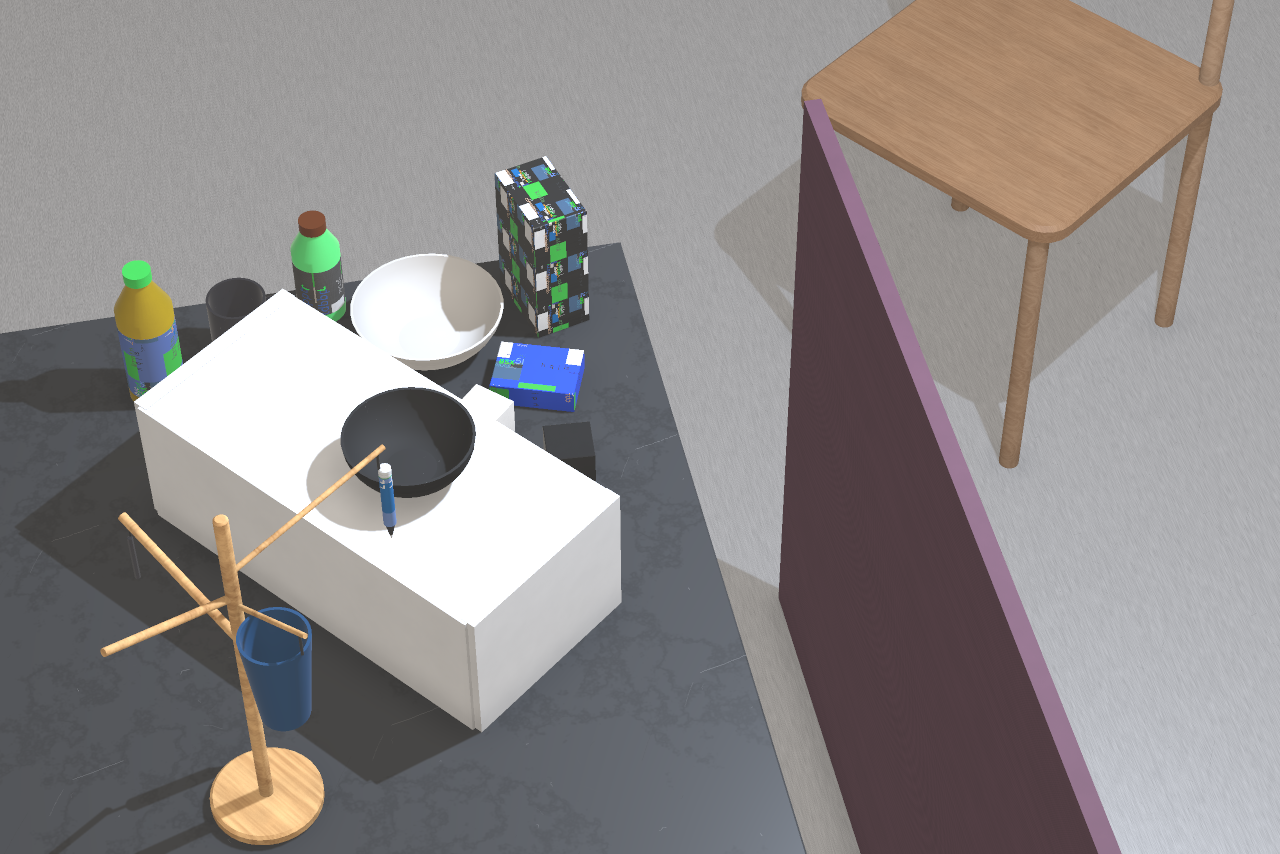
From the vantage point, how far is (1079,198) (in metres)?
3.632

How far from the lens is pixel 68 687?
9.093ft

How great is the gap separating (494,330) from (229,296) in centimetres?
29.7

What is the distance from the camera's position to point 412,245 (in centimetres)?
424.8

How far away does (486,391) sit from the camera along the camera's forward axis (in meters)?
2.983

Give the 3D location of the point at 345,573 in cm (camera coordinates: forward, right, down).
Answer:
(271.8, -28.7, 14.3)

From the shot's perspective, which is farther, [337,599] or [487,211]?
[487,211]

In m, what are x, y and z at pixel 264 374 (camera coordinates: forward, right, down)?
(2.843, -0.383, -0.054)

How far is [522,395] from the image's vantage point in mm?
3021

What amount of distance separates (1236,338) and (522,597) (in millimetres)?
1773

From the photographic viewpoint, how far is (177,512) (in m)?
2.893

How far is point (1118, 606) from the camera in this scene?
3.755 m

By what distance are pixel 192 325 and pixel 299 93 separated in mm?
1437

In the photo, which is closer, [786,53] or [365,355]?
[365,355]

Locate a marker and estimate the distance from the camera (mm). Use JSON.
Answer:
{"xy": [387, 497], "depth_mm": 2543}

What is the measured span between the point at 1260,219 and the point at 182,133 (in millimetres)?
1693

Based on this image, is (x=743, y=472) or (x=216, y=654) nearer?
(x=216, y=654)

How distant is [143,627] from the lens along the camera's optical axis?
2.824m

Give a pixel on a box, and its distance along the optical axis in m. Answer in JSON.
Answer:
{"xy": [542, 246], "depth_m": 3.010}
